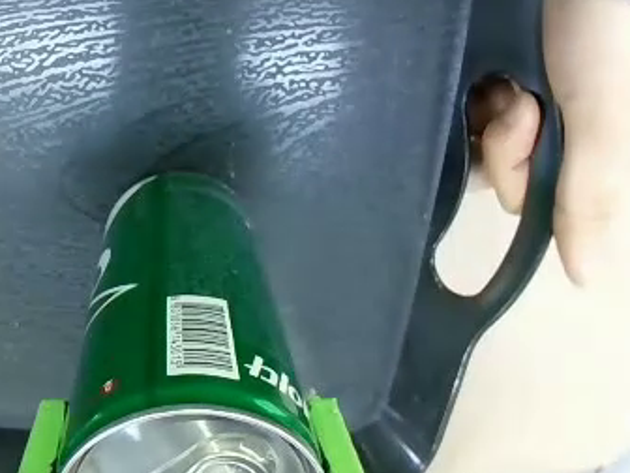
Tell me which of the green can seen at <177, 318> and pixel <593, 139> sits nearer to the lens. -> Pretty sure it's the green can seen at <177, 318>.
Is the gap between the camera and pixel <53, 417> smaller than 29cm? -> Yes.
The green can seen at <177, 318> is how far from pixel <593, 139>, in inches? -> Estimated: 6.5in.
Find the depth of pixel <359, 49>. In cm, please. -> The camera is 24.4cm from pixel <359, 49>.
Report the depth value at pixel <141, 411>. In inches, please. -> 4.0in from the camera.
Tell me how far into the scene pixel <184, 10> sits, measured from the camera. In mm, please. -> 225mm, roughly.
